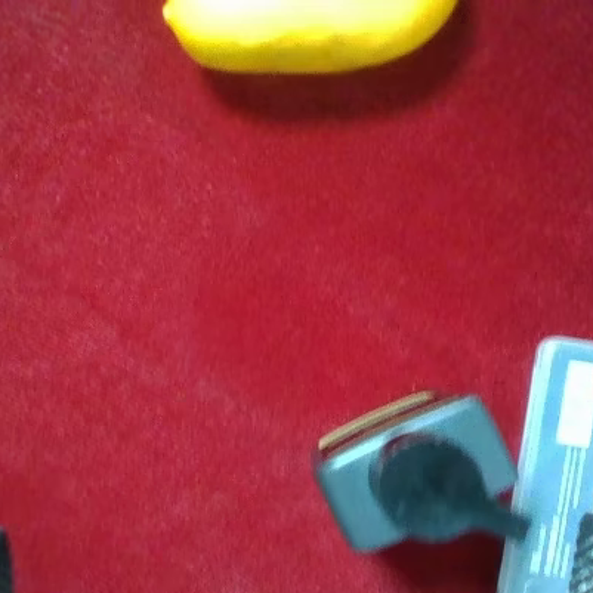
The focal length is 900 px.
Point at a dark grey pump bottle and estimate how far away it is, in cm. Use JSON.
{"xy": [411, 473], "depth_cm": 26.8}
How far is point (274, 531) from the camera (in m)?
0.41
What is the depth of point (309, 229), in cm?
40.5
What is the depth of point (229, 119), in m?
0.41
